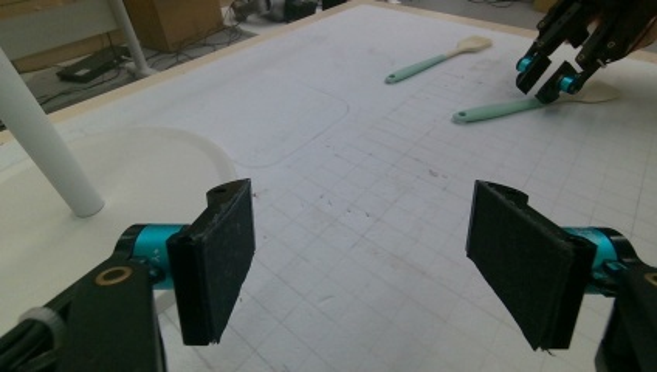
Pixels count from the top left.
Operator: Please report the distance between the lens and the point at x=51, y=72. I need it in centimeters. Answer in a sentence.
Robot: In this image, the depth of the point at x=51, y=72 is roughly 192.8 cm.
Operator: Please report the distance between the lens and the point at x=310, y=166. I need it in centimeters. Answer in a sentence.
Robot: In this image, the depth of the point at x=310, y=166 is roughly 28.7 cm.
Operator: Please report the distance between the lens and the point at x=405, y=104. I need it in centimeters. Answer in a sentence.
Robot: In this image, the depth of the point at x=405, y=104 is roughly 36.1 cm.
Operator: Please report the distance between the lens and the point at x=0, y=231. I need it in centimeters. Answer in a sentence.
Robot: In this image, the depth of the point at x=0, y=231 is roughly 22.2 cm.
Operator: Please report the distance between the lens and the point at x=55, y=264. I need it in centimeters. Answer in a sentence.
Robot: In this image, the depth of the point at x=55, y=264 is roughly 20.4 cm.
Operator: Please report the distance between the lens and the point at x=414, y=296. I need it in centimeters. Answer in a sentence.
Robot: In this image, the depth of the point at x=414, y=296 is roughly 19.8 cm.
